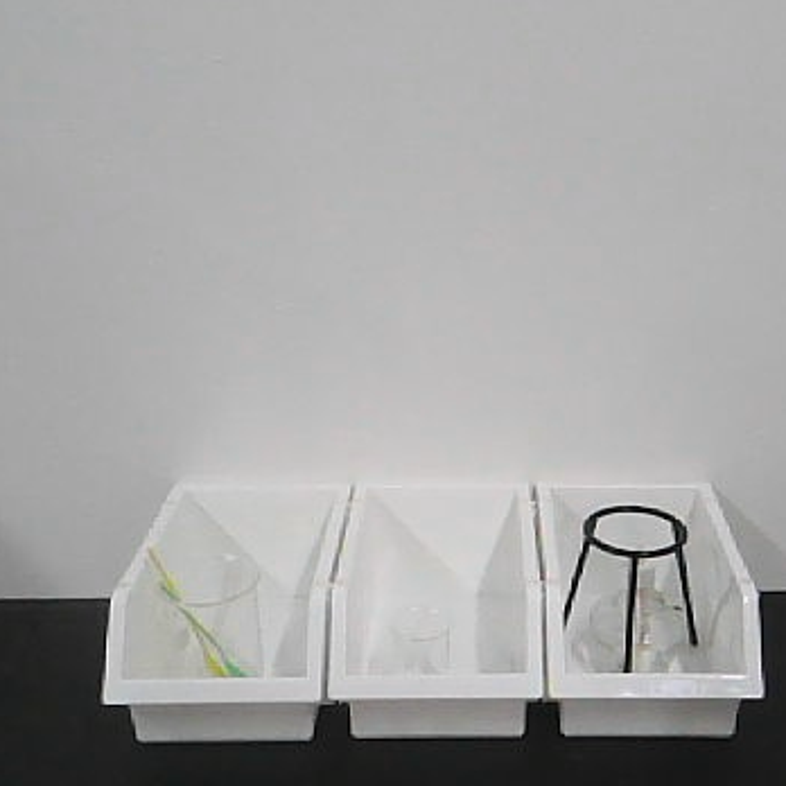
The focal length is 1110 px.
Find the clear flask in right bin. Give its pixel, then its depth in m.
(633, 626), 0.896 m
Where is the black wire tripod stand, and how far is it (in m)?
(635, 529), 0.983 m
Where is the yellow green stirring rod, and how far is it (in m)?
(217, 653), 0.906 m
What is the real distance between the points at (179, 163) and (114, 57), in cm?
8.7
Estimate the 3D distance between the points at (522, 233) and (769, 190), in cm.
19.8
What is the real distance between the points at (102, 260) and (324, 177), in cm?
19.6
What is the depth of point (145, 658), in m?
0.831
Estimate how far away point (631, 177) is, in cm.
87.5
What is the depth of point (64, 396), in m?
0.946
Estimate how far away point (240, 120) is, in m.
0.856
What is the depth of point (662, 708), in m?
0.811
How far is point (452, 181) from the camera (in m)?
0.874
